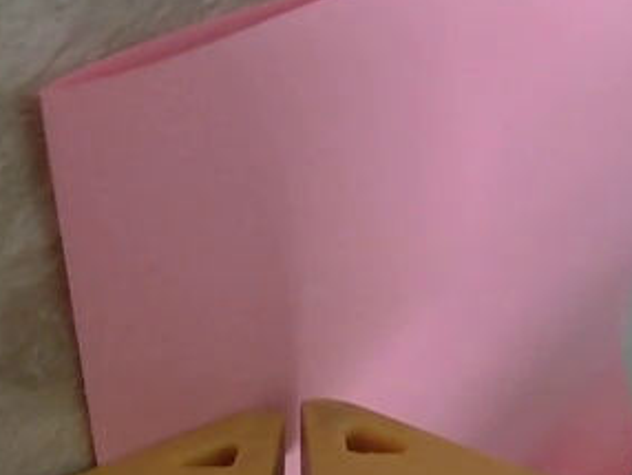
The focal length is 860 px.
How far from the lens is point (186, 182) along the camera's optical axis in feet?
0.232

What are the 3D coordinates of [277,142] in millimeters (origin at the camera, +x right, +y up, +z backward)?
(-3, 8, -76)

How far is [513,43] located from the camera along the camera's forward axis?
0.307ft

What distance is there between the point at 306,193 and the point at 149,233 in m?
0.017

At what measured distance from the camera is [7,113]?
0.187 ft

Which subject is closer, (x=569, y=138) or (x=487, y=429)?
(x=569, y=138)

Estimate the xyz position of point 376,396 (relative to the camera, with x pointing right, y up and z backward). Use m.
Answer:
(0.007, -0.019, -0.108)

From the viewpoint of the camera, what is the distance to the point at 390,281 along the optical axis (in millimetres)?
99

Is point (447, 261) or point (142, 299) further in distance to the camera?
point (447, 261)

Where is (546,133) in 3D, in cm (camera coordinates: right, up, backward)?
(2.9, 1.3, -10.8)

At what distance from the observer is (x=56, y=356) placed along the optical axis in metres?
0.070

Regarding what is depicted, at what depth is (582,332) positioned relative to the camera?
14.5 cm

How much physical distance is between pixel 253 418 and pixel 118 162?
3.4 cm

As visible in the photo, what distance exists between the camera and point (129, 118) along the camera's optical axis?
6.4 centimetres

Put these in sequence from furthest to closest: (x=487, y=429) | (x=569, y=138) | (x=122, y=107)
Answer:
(x=487, y=429) → (x=569, y=138) → (x=122, y=107)

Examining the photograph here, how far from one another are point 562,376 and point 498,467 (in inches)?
2.97

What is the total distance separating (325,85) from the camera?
7.6 cm

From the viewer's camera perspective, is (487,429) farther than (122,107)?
Yes

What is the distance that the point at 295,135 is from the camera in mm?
77

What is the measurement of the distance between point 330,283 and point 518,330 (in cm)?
4.7

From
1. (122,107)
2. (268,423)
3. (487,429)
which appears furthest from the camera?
(487,429)

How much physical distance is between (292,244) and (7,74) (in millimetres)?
35
